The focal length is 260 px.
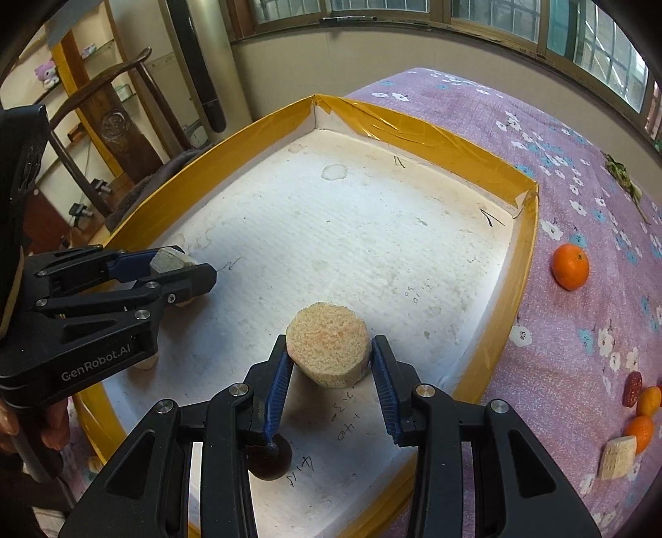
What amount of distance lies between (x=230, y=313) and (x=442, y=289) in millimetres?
130

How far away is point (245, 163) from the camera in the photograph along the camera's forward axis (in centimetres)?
20.6

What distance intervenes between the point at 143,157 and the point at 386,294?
32.73 inches

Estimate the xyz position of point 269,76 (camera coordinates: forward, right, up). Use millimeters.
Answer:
(1286, -398, 1337)

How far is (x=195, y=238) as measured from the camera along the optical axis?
0.179 metres

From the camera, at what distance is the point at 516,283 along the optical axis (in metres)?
0.106

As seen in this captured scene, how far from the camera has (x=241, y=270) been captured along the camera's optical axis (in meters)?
0.161

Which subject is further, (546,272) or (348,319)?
(546,272)

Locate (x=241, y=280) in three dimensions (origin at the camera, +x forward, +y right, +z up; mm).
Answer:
(157, -56, -3)

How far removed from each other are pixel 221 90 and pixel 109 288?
5.574ft

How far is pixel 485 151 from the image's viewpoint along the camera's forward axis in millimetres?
154

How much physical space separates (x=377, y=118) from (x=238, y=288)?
7.40 inches

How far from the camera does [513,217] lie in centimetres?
16.8

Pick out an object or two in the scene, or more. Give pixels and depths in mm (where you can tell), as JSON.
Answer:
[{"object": "cloth", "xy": [579, 331]}, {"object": "tray", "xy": [513, 285], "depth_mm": 109}, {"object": "round slice", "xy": [329, 349], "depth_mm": 101}]

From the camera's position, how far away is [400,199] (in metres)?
0.183

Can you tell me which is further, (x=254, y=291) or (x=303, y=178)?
(x=303, y=178)

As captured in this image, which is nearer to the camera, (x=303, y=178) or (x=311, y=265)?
(x=311, y=265)

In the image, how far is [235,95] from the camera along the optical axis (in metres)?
1.314
